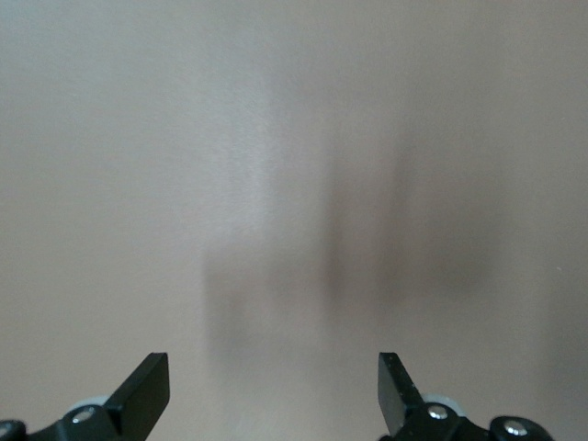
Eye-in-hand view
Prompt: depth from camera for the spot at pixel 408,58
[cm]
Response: Somewhere near 19.3 centimeters.

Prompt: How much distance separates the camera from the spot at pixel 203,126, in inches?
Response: 8.0 inches, roughly.

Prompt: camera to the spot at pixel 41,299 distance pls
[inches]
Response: That's 8.6 inches.

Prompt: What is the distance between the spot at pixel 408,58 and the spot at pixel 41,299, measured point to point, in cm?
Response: The distance is about 25.9 centimeters.

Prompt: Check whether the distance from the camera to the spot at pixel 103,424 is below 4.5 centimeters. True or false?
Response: false

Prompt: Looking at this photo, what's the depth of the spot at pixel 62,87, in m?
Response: Looks like 0.202 meters.

